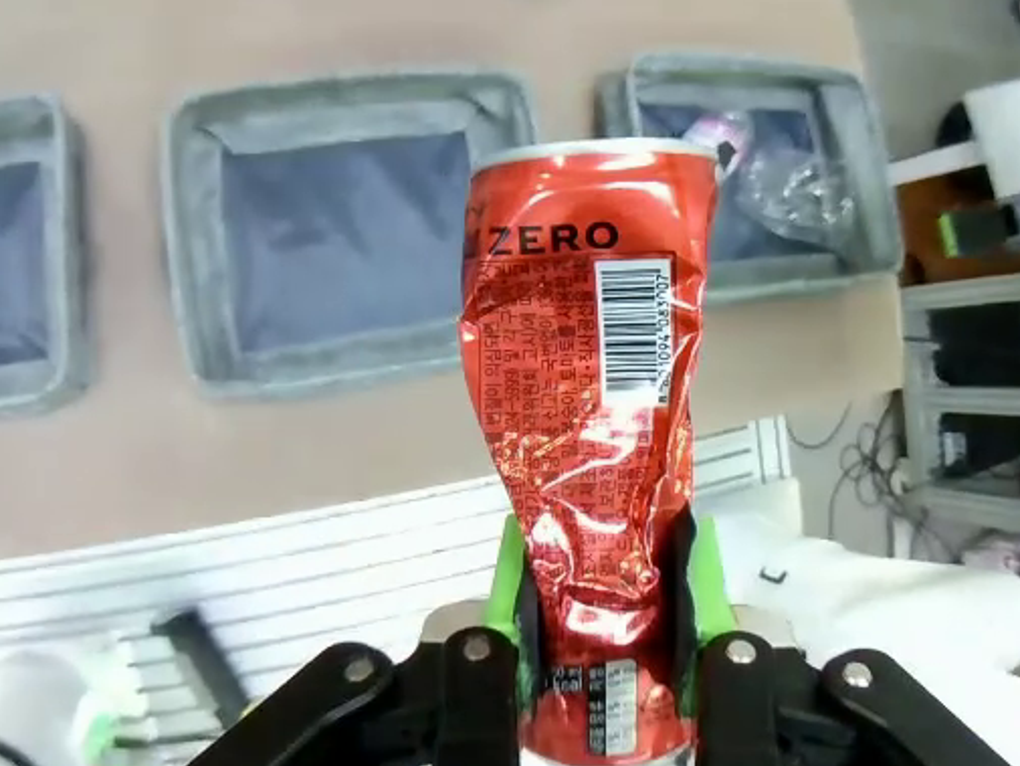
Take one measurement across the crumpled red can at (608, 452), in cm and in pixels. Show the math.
Actual span ≈ 3.8 cm
Endpoints: (488, 448), (692, 456)
Span in the image = √((692 − 488)² + (456 − 448)²) = 204 px
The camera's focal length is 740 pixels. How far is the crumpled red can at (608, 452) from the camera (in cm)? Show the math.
Distance from the camera = focal length × actual span / span in the image = 740 × 3.8 / 204 = 13.8 cm
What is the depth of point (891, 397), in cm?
194.5
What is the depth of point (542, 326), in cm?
13.0
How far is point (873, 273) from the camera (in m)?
0.688
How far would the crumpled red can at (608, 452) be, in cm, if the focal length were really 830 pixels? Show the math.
Distance from the camera = focal length × actual span / span in the image = 830 × 3.8 / 204 = 15.5 cm
